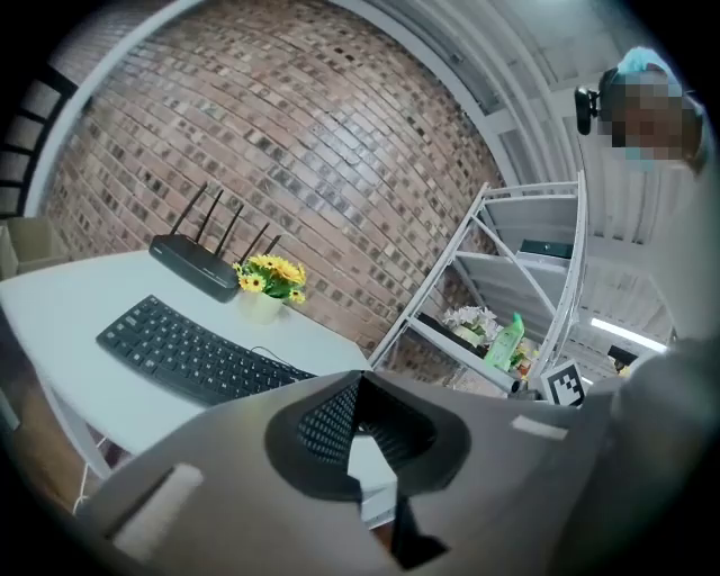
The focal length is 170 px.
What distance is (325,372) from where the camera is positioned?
40.7 cm

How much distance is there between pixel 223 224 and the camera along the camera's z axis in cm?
49.6

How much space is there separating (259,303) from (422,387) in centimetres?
41.6

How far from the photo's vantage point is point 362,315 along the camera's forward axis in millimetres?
784

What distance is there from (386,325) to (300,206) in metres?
0.67

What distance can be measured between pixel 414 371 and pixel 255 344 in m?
1.02

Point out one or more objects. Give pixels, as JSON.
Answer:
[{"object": "keyboard", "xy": [191, 353]}]

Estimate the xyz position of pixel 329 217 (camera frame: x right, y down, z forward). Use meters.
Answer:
(-0.112, -0.269, 0.629)

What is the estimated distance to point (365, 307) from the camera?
779 mm

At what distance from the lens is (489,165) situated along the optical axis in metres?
0.88

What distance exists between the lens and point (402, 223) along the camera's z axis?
74.4cm

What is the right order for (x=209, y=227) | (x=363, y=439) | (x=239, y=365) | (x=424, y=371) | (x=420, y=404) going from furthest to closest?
(x=424, y=371) → (x=209, y=227) → (x=363, y=439) → (x=239, y=365) → (x=420, y=404)

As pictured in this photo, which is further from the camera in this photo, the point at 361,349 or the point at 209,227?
the point at 361,349

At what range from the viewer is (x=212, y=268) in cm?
36.0

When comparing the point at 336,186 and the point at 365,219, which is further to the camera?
the point at 365,219

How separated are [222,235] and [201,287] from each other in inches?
11.45

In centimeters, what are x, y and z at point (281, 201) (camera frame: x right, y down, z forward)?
(-27.8, -31.1, 55.4)

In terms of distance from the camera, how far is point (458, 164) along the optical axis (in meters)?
0.78
